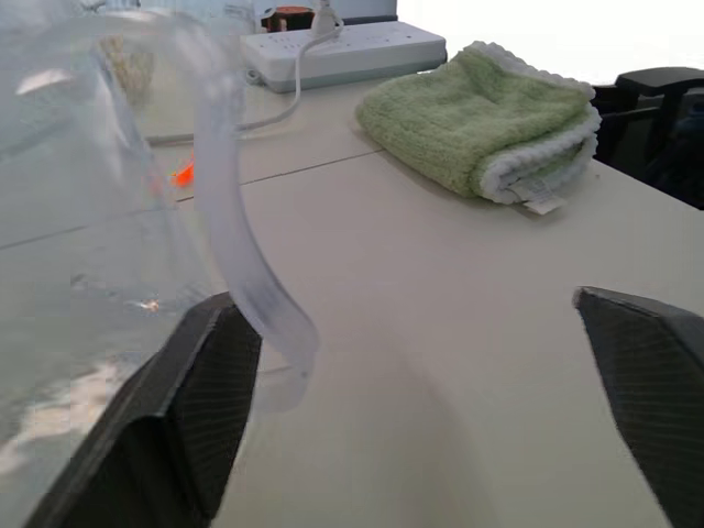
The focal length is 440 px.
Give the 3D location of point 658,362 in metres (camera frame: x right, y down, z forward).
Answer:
(0.052, 0.017, 0.072)

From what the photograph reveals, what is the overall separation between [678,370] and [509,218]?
19.7cm

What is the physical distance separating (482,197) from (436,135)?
49mm

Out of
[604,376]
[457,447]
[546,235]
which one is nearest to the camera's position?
[604,376]

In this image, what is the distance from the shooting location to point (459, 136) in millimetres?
274

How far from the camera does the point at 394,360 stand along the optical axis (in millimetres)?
166

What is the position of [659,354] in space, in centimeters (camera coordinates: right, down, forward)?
(5.2, 1.5, 7.1)

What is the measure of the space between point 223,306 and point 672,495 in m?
0.08

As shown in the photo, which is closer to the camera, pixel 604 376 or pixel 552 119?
pixel 604 376

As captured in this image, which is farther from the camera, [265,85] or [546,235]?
[265,85]

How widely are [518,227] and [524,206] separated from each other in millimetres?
24

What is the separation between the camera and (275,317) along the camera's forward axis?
8.1 centimetres

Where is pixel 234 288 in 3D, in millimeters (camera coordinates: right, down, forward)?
(-20, 4, 76)

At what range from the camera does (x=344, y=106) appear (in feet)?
1.25

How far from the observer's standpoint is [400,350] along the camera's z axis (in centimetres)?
17.0

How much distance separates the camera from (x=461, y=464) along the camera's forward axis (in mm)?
132

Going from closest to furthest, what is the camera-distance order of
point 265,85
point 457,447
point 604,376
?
point 604,376 < point 457,447 < point 265,85

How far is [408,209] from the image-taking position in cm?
25.6

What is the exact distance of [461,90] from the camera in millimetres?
318

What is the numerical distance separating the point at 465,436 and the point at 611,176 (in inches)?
9.67

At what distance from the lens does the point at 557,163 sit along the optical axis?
268mm

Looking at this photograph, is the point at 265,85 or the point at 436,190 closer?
the point at 436,190

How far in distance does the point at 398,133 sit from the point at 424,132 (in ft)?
0.05
